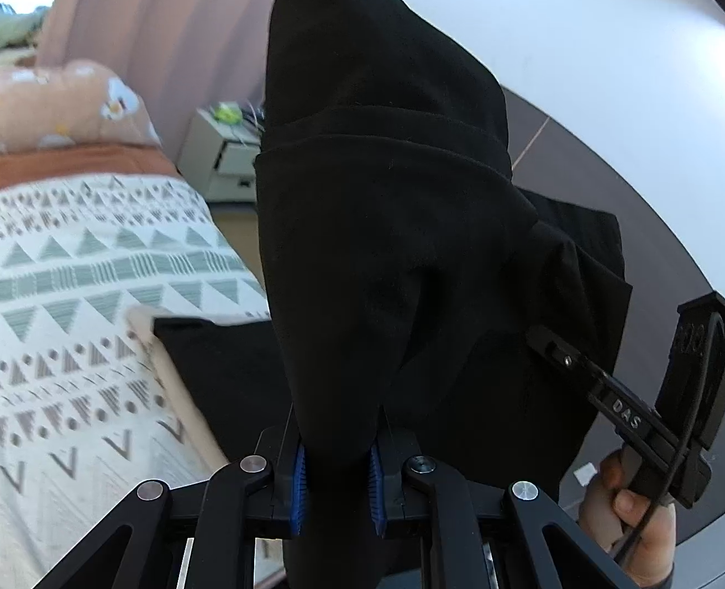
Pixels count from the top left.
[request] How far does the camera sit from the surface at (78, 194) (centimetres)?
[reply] 52.7 cm
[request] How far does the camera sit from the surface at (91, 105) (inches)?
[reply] 24.0 in
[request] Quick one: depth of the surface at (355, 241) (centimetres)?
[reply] 8.4 cm
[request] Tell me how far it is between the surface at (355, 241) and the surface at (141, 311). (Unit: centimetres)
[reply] 52.2 cm
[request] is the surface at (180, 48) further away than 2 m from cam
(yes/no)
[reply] no
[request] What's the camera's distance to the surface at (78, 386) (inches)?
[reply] 12.7 in
